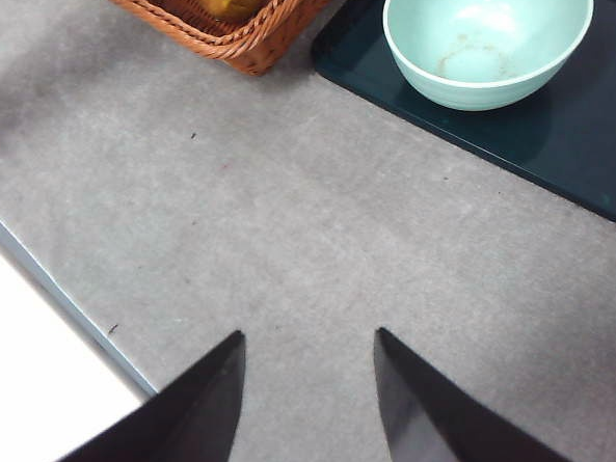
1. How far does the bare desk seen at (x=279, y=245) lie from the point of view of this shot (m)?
0.323 m.
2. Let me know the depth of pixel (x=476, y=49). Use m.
0.343 m.
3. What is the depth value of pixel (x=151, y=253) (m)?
0.345 m.
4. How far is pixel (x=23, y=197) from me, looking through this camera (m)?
0.394 m.
